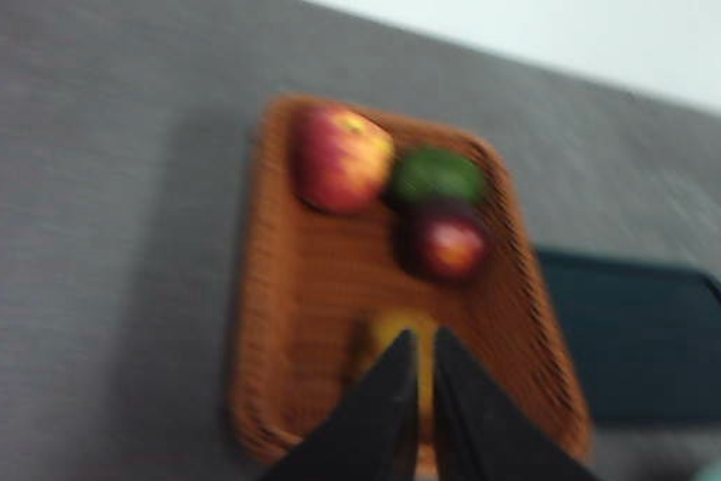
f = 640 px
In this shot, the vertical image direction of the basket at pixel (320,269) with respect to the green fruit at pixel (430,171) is down.
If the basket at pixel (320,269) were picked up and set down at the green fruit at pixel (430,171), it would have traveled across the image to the right.
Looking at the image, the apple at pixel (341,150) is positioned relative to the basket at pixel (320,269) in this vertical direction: up.
